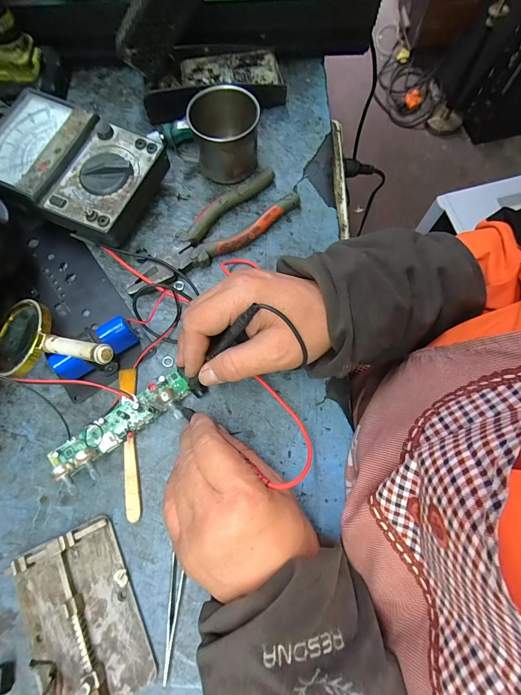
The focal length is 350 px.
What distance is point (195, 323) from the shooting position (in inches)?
9.60

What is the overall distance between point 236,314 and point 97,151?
23.8cm

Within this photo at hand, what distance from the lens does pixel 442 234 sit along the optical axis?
318 mm

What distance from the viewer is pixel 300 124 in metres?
0.40

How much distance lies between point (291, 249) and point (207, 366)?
0.546 ft

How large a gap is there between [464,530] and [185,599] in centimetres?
22.6

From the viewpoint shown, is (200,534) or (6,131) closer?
(200,534)

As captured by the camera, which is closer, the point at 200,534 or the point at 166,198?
the point at 200,534

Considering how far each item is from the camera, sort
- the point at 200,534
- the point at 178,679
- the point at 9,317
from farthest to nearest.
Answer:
the point at 9,317
the point at 178,679
the point at 200,534

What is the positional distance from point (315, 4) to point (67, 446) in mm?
518

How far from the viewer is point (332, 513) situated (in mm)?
283

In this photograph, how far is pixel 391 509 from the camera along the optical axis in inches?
7.62

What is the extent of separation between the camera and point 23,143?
0.34m

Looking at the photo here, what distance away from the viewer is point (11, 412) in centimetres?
30.2

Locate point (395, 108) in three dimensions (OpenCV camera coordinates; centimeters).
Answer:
(58.8, -104.7, 153.2)

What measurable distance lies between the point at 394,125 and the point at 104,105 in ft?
4.81

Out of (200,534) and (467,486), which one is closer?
(467,486)

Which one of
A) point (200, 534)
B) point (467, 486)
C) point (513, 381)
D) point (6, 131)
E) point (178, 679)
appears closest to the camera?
point (467, 486)

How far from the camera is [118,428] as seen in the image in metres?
0.29

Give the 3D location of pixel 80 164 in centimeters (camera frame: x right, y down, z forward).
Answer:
(-17.5, -17.7, 33.0)

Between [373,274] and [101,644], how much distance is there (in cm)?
33.7

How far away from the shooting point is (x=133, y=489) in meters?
0.28

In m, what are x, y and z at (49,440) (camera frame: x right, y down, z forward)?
(-0.183, 0.081, 0.295)
